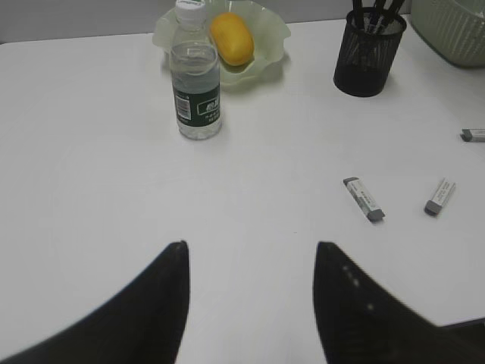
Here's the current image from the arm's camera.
Query: For alignment with the bottle at (194, 58), how should the TCP move sideways and vertically in the tool frame?
[a] left by 2.2 inches, down by 1.5 inches [b] right by 2.2 inches, up by 1.5 inches [c] right by 2.2 inches, down by 1.5 inches [d] left by 2.2 inches, up by 1.5 inches
Result: d
Query: Range to the grey-and-white eraser at (354, 185)?
[a] 171.4 inches [b] 79.5 inches [c] 17.1 inches [d] 36.9 inches
Result: c
Query: Does the grey-and-white eraser at (354, 185) lie on the left-hand or right-hand side of the gripper?
[a] right [b] left
Result: a
Query: From the fingertips, how far forward (along the gripper axis) is the bottle at (194, 58)?
[a] 5.9 inches [b] 12.7 inches [c] 18.6 inches [d] 8.7 inches
Result: b
